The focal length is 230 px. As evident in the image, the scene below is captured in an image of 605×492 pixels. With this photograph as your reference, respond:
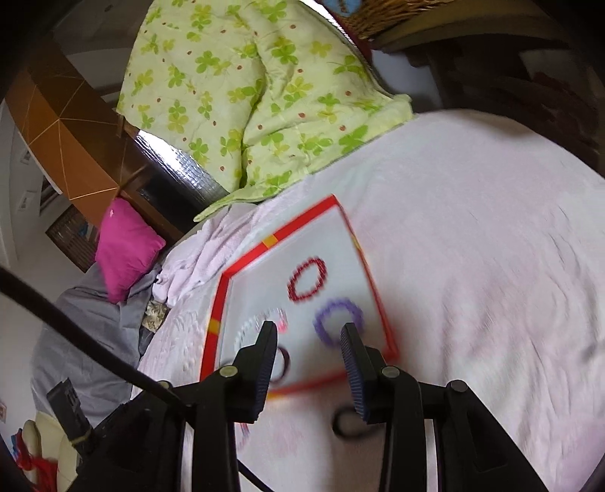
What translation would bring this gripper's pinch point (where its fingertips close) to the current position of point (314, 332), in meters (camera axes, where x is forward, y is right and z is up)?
(0.119, 0.007, -0.035)

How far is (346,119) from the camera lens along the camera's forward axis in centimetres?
59.0

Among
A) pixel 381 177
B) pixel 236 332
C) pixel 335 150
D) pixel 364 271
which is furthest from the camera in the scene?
pixel 335 150

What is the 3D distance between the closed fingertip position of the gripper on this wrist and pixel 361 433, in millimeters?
113

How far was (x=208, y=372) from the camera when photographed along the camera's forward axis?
29.6 cm

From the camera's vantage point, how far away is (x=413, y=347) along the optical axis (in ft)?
0.583

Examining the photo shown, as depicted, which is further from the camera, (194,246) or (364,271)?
(194,246)

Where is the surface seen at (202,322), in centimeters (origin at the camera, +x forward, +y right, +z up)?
(43.4, -21.3, -11.3)

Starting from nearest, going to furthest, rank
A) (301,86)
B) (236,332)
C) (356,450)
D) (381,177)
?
(356,450) → (236,332) → (381,177) → (301,86)

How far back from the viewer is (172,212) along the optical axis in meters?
0.952

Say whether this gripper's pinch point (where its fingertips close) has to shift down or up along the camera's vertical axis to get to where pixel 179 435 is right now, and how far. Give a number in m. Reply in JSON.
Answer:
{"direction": "down", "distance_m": 0.021}

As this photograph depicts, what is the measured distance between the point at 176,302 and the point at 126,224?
407 mm

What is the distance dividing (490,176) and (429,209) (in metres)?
0.108

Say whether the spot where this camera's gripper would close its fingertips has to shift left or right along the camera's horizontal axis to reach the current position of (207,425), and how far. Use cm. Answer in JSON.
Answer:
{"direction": "left", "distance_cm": 3.0}

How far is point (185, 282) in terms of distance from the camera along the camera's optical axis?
63.5 centimetres

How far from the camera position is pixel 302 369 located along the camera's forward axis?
0.742ft

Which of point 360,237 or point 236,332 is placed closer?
point 360,237

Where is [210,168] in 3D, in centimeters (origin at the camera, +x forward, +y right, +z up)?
(81.5, -38.7, 39.2)

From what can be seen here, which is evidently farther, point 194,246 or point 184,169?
point 184,169

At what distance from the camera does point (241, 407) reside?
68 mm

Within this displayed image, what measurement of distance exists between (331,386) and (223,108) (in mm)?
868

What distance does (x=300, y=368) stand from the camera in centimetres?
22.9

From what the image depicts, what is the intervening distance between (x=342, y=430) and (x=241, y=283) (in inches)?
12.43

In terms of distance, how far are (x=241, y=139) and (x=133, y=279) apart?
0.687 m

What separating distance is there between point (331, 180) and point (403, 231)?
0.267 m

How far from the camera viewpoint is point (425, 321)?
185 mm

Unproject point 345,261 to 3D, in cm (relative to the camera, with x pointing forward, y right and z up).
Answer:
(28.5, 4.7, 0.7)
